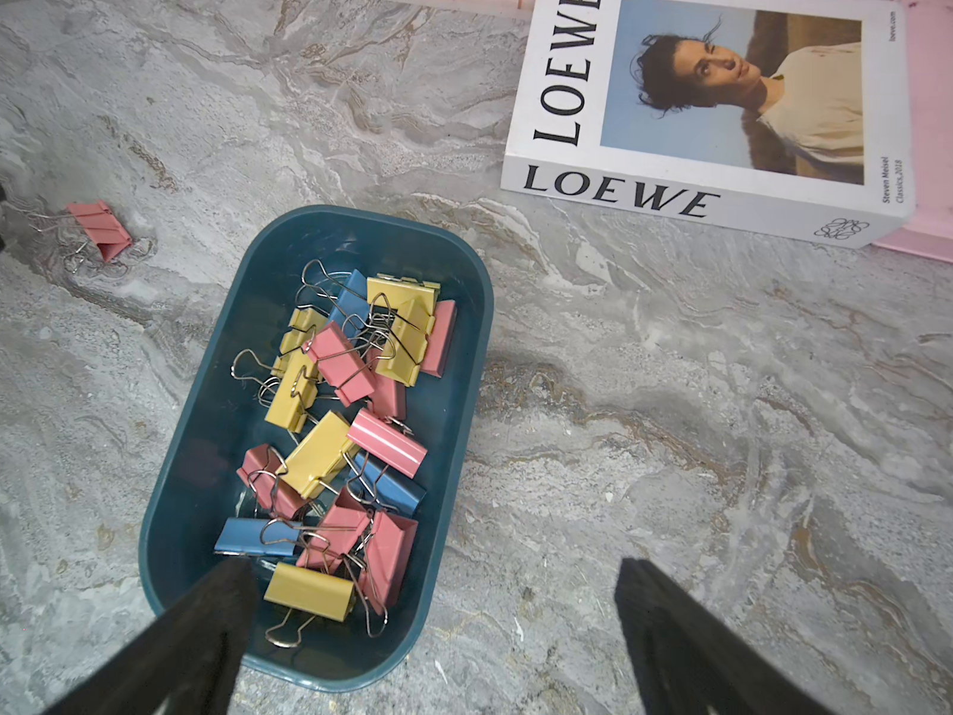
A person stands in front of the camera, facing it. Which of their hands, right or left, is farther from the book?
right

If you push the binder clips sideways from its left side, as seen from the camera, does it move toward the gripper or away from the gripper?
toward the gripper

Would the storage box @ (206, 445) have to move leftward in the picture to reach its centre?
no

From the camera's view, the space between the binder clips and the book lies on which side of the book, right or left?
left

